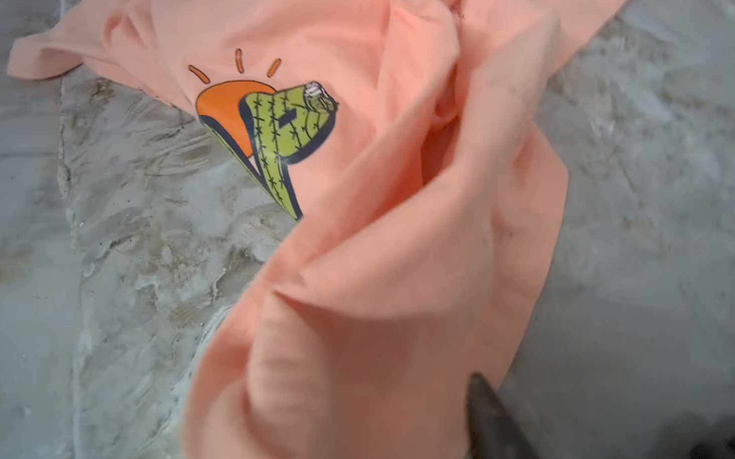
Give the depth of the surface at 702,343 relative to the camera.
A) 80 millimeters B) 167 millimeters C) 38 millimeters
B
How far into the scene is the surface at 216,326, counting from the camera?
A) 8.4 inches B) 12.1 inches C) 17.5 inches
A
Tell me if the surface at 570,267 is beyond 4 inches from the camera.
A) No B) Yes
B
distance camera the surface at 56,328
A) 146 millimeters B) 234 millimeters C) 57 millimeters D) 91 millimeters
B
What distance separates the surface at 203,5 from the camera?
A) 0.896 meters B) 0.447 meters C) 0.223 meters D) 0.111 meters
C
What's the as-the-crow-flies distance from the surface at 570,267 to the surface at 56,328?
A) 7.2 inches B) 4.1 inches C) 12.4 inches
C
